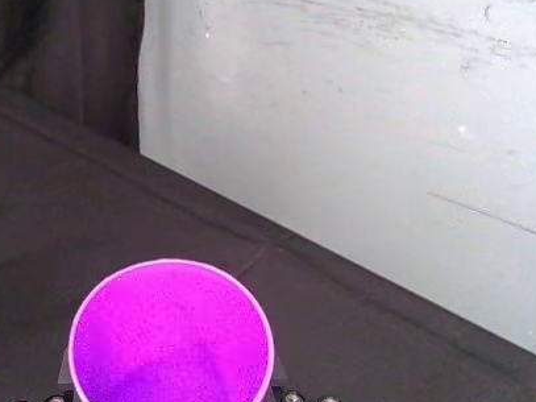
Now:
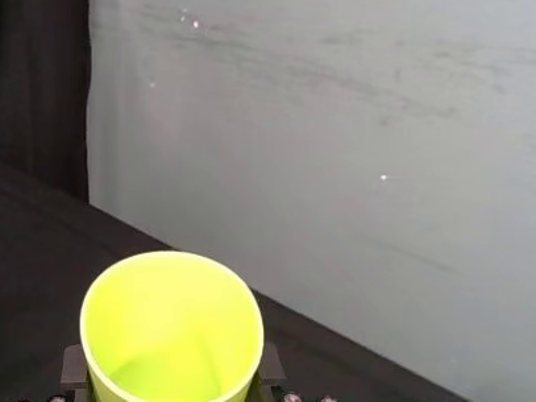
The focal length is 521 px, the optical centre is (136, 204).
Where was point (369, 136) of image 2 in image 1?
[448, 83]
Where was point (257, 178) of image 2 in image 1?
[318, 132]
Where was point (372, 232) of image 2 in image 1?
[445, 190]
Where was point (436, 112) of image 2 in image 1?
[532, 53]
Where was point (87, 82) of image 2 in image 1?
[140, 31]
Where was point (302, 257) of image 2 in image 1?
[364, 218]
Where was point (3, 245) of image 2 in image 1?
[51, 191]
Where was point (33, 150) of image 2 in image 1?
[84, 104]
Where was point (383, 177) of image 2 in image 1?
[463, 129]
